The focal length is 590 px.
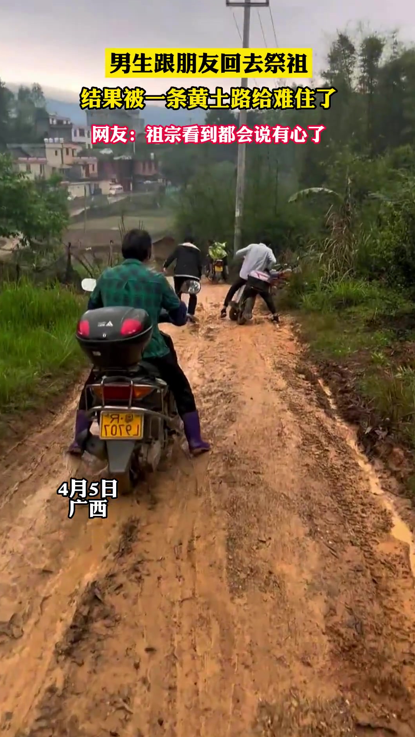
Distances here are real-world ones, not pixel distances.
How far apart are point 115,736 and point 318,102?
1763cm

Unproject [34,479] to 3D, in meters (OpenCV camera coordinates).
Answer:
(-1.16, 0.75, 3.96)

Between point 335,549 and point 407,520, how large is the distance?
2.03 ft

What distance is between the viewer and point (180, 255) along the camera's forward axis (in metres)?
9.30

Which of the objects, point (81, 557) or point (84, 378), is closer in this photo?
point (81, 557)

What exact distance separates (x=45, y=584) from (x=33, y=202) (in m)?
16.0

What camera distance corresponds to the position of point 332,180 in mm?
18726

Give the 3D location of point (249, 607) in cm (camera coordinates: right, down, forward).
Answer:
(20, 113, 278)

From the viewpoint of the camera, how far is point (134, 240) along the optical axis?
12.5 feet

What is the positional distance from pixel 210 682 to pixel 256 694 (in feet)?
0.62

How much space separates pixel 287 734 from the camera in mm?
2145

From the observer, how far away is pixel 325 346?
7.17 meters

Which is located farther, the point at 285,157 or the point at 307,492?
the point at 285,157

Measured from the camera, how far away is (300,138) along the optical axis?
20.8 meters

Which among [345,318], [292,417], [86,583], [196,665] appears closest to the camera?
[196,665]

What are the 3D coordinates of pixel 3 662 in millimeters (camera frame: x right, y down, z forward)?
(-848, 1225, 2443)

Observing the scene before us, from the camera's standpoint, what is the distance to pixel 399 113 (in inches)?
891

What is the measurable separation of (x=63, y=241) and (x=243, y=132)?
25.1 ft

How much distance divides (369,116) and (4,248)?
49.6 ft

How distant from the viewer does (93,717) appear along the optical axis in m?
2.20

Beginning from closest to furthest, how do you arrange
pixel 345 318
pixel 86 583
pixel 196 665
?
pixel 196 665, pixel 86 583, pixel 345 318

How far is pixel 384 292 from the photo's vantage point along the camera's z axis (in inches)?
349

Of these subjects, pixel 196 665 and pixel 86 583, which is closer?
pixel 196 665
